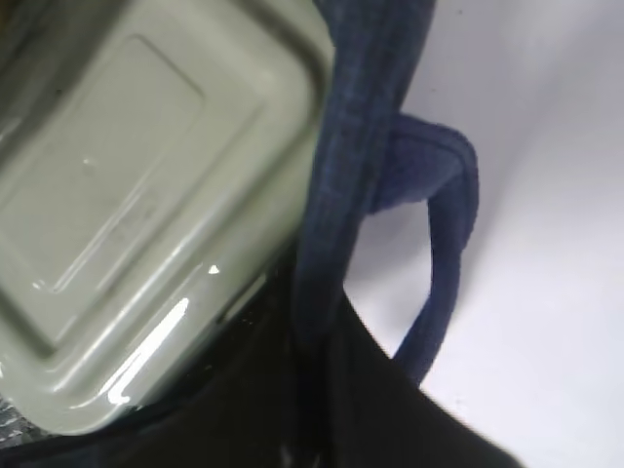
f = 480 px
**Give me the range from the camera to the lunch box lid at (x=147, y=215). [millimeters] Reply in plain English.**
Estimated at 124 millimetres.

**distance camera pixel (x=264, y=89)
[millimeters] Reply in plain English.**
Estimated at 114 millimetres.

**What is the direct line distance between pixel (x=119, y=217) and the lunch box lid at (x=147, y=215) in millimeters? Reply in plain English.**
I get 9 millimetres.

**Checking: how far is pixel (x=440, y=86) from my camera right now in millimeters? Reply in plain English.**
It's about 205 millimetres away.

